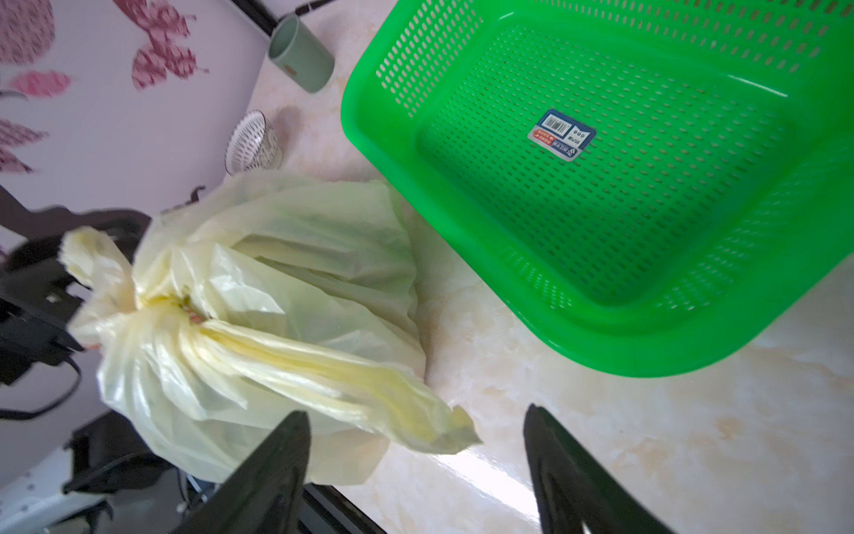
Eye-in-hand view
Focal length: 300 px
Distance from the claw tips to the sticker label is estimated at 29.0 cm.
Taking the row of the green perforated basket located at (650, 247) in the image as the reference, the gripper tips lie below it.
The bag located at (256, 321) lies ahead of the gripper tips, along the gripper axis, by 7.4 cm.
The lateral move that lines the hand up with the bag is 9.3 cm to the left.
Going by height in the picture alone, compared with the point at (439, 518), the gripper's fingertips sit higher.
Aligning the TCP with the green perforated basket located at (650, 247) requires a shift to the right.
